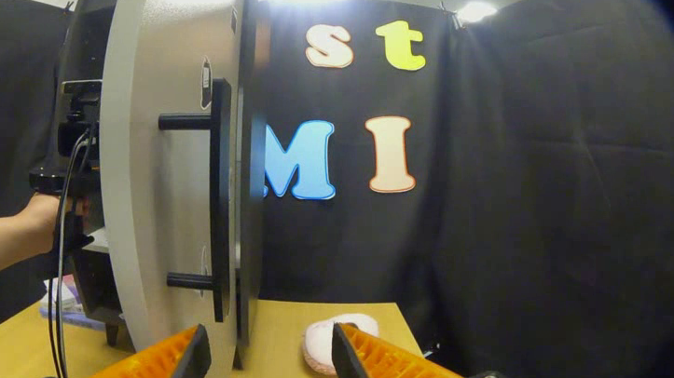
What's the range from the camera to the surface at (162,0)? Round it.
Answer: About 4 inches.
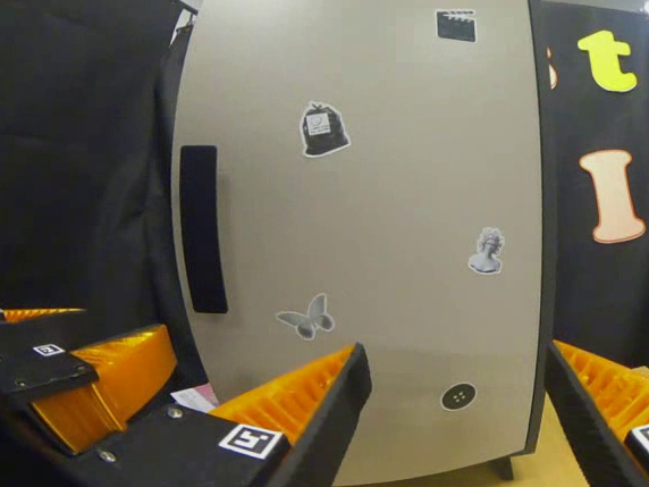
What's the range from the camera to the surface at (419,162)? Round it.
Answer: About 11 inches.
